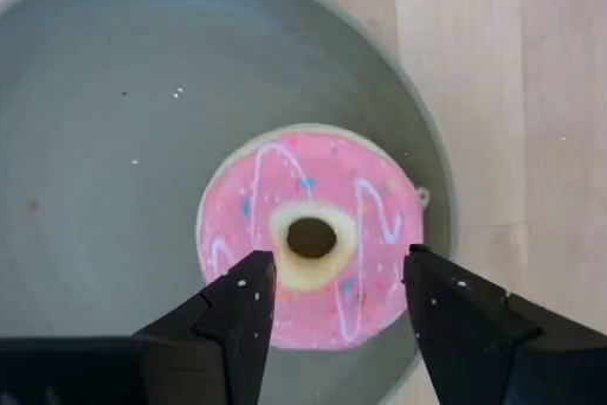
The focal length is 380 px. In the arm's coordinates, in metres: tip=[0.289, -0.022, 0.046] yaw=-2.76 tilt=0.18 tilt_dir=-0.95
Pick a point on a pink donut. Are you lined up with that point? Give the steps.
Pink donut: pixel (310, 236)
Spot straight below the gripper: (334, 236)
Gap right in the image ≈ -0.008 m
Gap up in the image ≈ -0.001 m
Image right, in the arm's axes = (cos(yaw), sin(yaw)) = (cos(-2.76), sin(-2.76)) = (-0.928, -0.372)
Image up, in the arm's axes = (-sin(yaw), cos(yaw)) = (0.372, -0.928)
Move = gap right × image right + gap up × image up = -0.008 × (-0.928, -0.372) + (-0.001) × (0.372, -0.928) = (0.007, 0.004) m
Target = tip + move = (0.289, -0.022) + (0.007, 0.004) = (0.296, -0.018) m
Length of the move = √(0.007² + 0.004²) = 0.008 m
Lined up (within 0.02 m)? 0.008 < 0.02, so yes
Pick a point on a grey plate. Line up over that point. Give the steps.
Grey plate: pixel (64, 156)
Spot straight below the gripper: (334, 236)
Gap right in the image ≈ -0.107 m
Gap up in the image ≈ 0.025 m
Image right, in the arm's axes = (cos(yaw), sin(yaw)) = (cos(-2.76), sin(-2.76)) = (-0.928, -0.372)
Image up, in the arm's axes = (-sin(yaw), cos(yaw)) = (0.372, -0.928)
Move = gap right × image right + gap up × image up = -0.107 × (-0.928, -0.372) + 0.025 × (0.372, -0.928) = (0.109, 0.017) m
Target = tip + move = (0.289, -0.022) + (0.109, 0.017) = (0.398, -0.005) m
Length of the move = √(0.109² + 0.017²) = 0.110 m
Lined up already (within 0.02 m)? 0.110 ≥ 0.02, so no
